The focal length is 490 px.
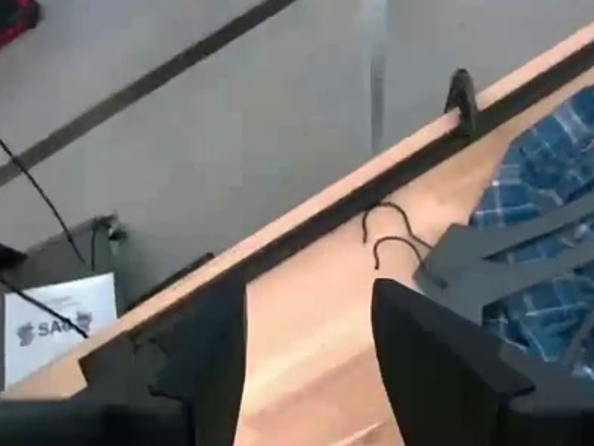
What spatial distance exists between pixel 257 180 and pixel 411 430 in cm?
129.7

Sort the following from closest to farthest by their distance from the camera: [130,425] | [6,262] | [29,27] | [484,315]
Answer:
[130,425]
[484,315]
[6,262]
[29,27]

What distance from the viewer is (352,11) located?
151.8cm

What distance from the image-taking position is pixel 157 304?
0.506 meters

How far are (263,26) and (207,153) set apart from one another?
467mm

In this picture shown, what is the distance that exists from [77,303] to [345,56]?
101.2 cm

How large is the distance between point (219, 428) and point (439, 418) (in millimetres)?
34

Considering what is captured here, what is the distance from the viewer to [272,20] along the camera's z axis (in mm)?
1549

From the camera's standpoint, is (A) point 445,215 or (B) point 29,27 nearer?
(A) point 445,215

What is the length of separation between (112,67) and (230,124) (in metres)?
0.486

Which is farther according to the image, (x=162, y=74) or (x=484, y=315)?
(x=162, y=74)

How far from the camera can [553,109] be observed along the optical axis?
531 mm

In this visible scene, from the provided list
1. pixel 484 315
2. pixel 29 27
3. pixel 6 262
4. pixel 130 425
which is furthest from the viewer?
pixel 29 27

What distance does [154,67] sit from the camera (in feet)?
5.093

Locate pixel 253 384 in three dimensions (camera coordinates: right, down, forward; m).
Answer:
(-0.044, 0.160, 0.484)

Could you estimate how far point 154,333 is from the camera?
49.9 cm

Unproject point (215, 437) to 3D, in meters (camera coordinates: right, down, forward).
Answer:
(-0.012, 0.031, 0.070)

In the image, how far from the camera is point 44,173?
4.850ft

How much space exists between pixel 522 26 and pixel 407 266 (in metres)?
1.212

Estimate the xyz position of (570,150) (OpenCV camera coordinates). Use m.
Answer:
(0.279, -0.074, 0.514)

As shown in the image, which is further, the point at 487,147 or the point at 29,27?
the point at 29,27

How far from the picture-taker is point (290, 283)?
51.3cm

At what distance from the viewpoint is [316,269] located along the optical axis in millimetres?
514
